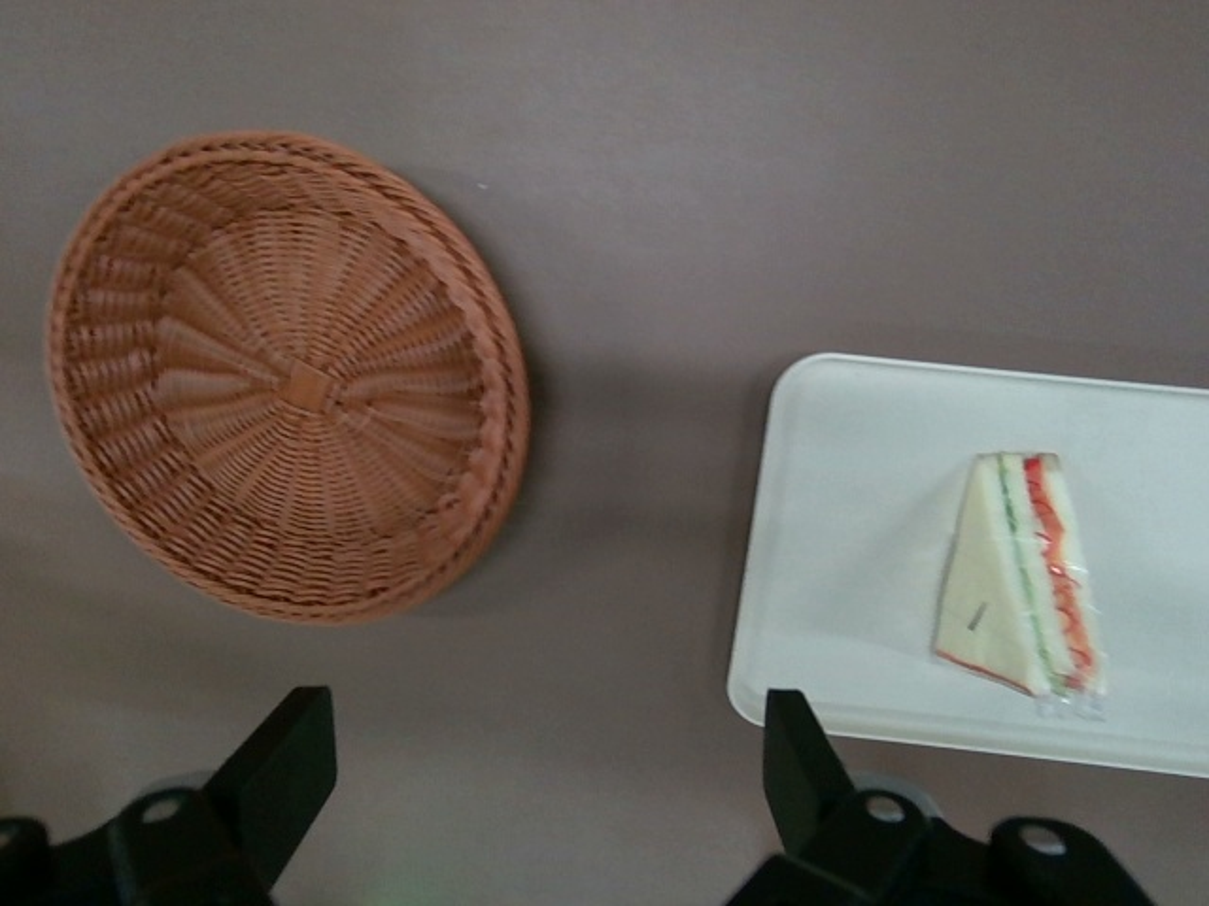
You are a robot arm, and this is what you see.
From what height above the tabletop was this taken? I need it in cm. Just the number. 45.9
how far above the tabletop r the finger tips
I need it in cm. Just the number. 31.9
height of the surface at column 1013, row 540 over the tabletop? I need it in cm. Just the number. 4.8
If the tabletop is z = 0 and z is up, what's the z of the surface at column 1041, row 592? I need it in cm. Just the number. 7.2
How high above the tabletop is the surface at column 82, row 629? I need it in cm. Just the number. 0.0
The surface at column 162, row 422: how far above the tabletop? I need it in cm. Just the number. 1.5
